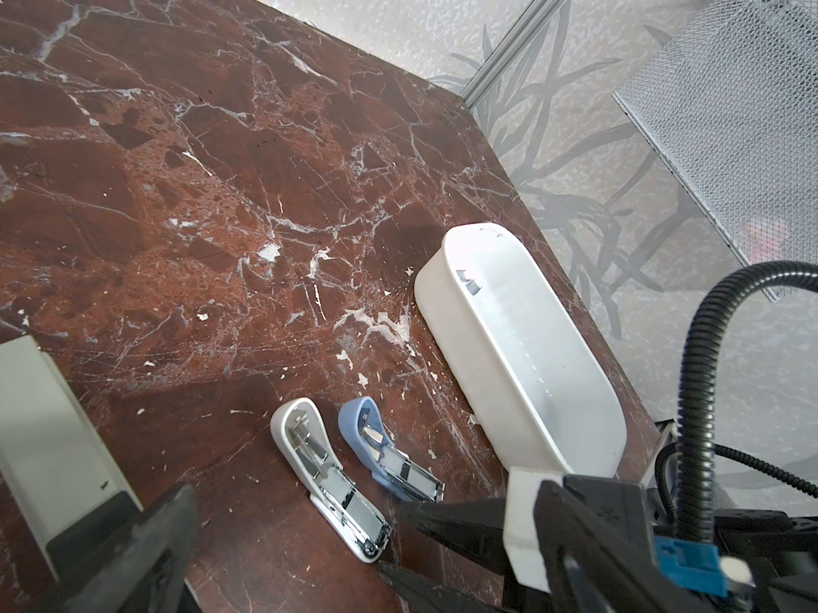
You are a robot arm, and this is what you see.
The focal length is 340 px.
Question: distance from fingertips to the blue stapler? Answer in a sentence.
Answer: I'd put it at 16.9 centimeters.

